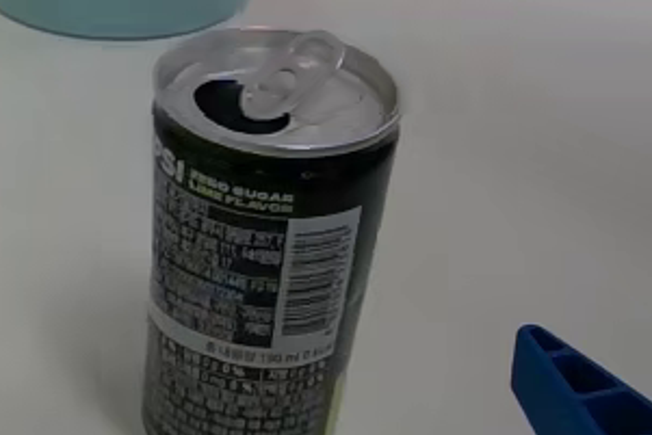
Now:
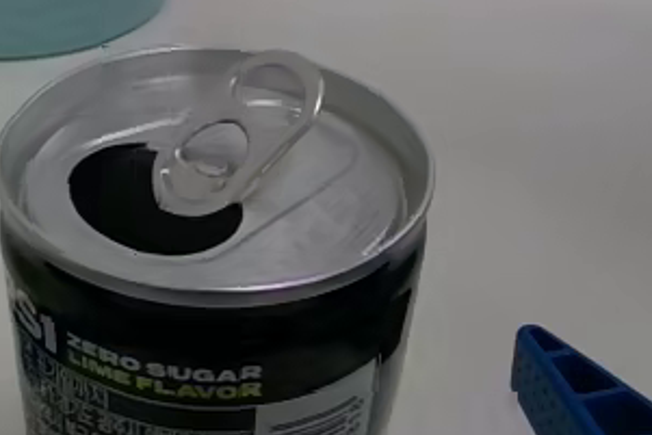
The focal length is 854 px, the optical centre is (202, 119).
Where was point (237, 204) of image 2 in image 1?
[287, 114]
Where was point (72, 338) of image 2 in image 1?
[193, 172]
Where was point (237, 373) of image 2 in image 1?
[280, 196]
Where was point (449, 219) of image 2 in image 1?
[455, 189]
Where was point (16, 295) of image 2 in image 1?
[161, 152]
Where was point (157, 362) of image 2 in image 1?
[238, 186]
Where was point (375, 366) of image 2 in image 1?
[360, 213]
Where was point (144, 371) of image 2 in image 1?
[230, 191]
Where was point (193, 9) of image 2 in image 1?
[268, 11]
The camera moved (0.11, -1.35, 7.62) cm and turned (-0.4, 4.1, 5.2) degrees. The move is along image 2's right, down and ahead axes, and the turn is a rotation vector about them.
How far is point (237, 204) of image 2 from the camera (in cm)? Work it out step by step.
Same point in image 1: (287, 114)
Lens distortion: small
Without the rotation = (287, 114) rotated by (0.4, -4.1, -5.2) degrees = (225, 103)
Shift in y = 103 - 204 = -101 px
Pixels from centre = 103 - 119 = -16 px
Depth = (focal length × move down - pixels from centre × move ahead) / shift = (854 × (-1.35) - (-16) × 7.62) / (-101) = (-1152.9 - (-121.92)) / (-101) = -1030.98 / (-101) = 10.2 cm
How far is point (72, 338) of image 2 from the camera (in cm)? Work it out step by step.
Same point in image 1: (193, 172)
Lens distortion: small
Without the rotation = (193, 172) rotated by (0.4, -4.1, -5.2) degrees = (136, 170)
Shift in y = 170 - 338 = -168 px
Pixels from centre = 170 - 119 = 51 px
Depth = (focal length × move down - pixels from centre × move ahead) / shift = (854 × (-1.35) - 51 × 7.62) / (-168) = (-1152.9 - 388.62) / (-168) = -1541.52 / (-168) = 9.2 cm
